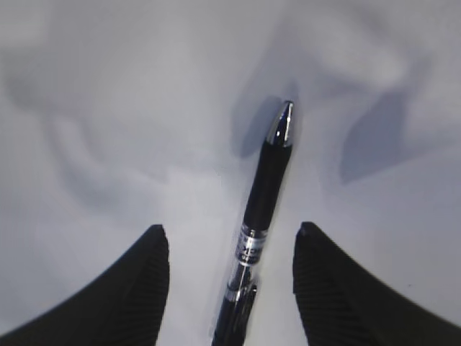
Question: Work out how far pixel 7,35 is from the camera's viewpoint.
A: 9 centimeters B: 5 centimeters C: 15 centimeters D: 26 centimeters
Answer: C

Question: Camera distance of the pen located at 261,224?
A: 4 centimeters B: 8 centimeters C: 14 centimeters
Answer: C

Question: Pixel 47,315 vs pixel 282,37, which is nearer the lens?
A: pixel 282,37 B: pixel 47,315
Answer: B

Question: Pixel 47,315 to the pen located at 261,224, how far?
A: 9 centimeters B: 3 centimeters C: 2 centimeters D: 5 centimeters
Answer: A

